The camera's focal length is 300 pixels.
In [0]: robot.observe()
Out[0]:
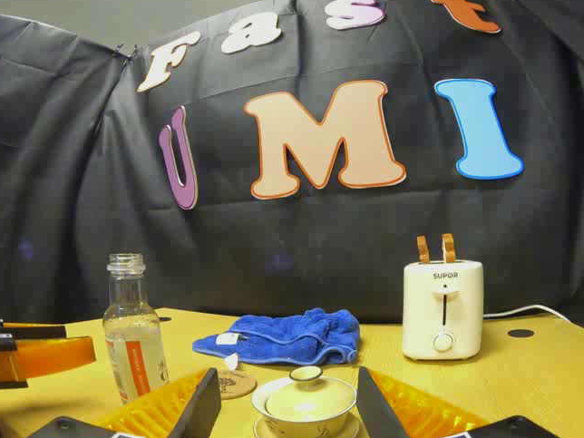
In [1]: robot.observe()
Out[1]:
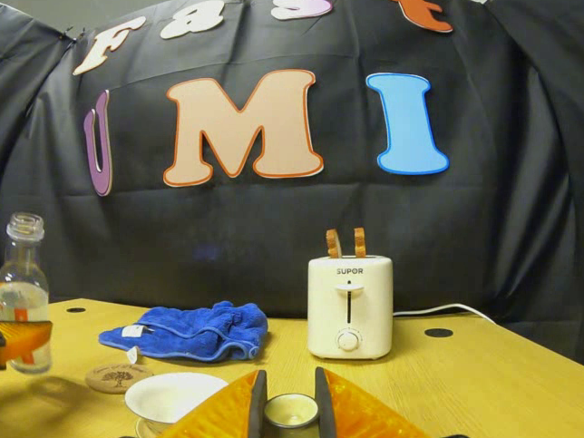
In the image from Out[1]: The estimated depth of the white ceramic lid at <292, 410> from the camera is 4in.
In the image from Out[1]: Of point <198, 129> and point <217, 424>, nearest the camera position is point <217, 424>.
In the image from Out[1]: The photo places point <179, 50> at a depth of 28in.
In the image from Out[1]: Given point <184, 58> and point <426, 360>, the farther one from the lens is point <184, 58>.
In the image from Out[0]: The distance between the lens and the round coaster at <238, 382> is 13in.
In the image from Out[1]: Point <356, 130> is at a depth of 25in.
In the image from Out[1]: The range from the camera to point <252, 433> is 3in.
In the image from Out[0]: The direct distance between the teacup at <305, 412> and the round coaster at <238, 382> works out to 7in.
